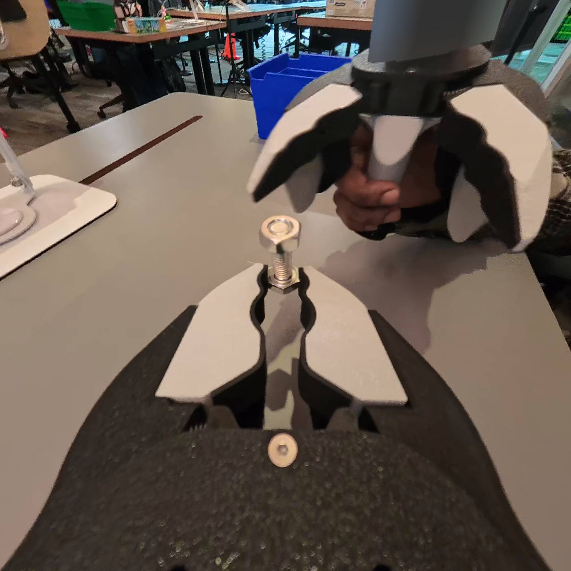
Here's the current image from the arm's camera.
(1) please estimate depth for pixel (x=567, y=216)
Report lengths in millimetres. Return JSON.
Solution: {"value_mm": 237}
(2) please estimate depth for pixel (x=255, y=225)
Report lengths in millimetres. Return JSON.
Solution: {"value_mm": 301}
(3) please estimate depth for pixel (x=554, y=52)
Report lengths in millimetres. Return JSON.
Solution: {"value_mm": 3346}
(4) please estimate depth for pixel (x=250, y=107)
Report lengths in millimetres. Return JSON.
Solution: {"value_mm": 600}
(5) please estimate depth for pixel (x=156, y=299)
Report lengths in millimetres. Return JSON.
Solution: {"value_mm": 226}
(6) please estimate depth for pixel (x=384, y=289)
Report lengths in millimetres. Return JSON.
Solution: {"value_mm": 240}
